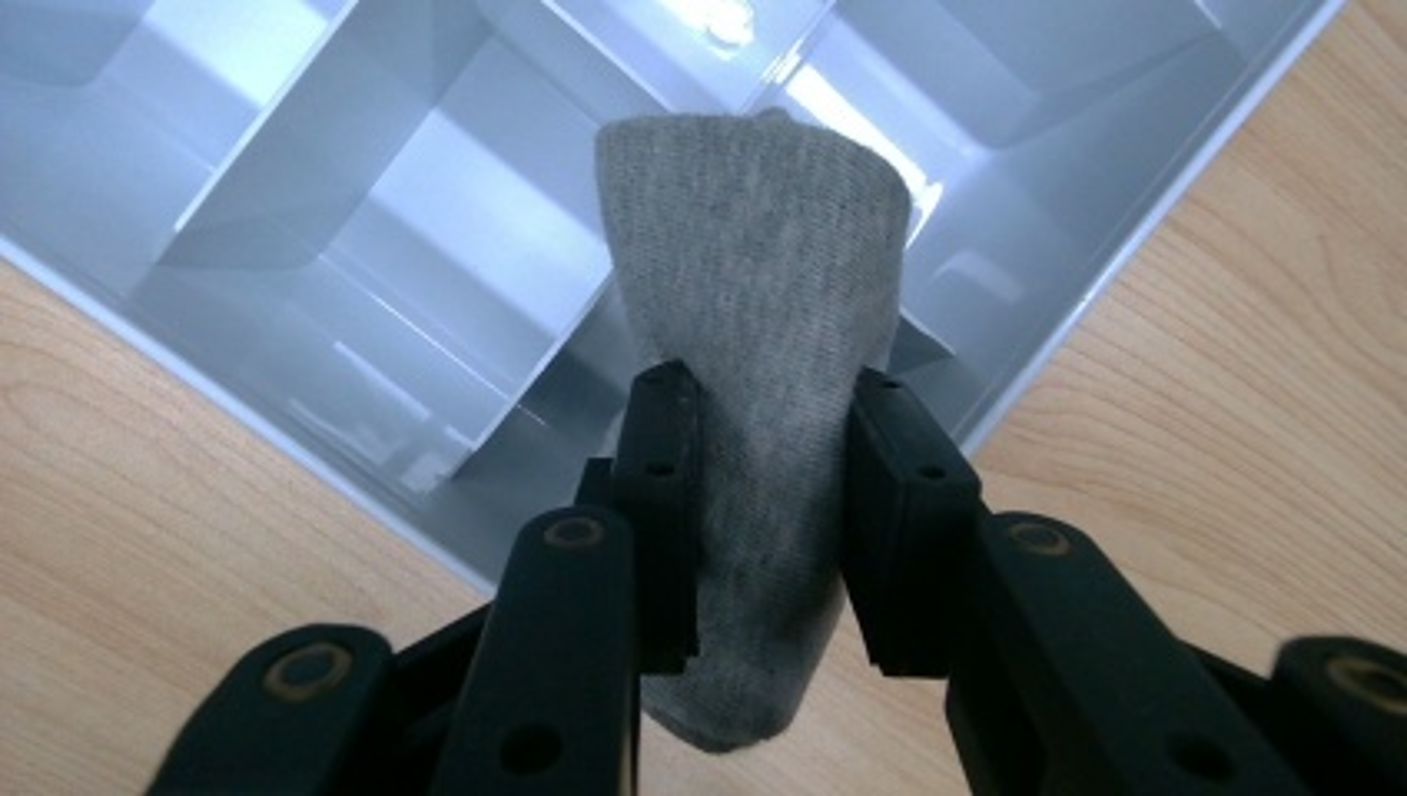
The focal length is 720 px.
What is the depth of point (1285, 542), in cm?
21.2
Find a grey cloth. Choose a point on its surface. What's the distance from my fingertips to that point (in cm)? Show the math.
Where the fingertips would meet: at (759, 439), depth ≈ 11.2 cm
Grey cloth: at (754, 207), depth ≈ 8.5 cm
Forward = object depth − fingertip depth = 8.5 − 11.2 = -2.7 cm
Right of the fingertips ≈ -0.3 cm
Down from the fingertips ≈ -2.9 cm
Straight-line distance = √(forward² + right² + down²) = √((-2.7)² + (-0.3)² + (-2.9)²) = 4.0 cm
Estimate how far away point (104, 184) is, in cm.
13.8
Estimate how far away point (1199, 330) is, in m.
0.202
